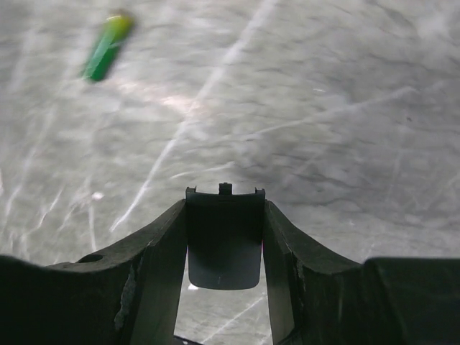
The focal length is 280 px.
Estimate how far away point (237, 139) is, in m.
0.173
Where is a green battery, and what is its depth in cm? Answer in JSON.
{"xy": [118, 24], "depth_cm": 14.9}
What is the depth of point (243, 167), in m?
0.181
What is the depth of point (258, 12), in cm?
14.2
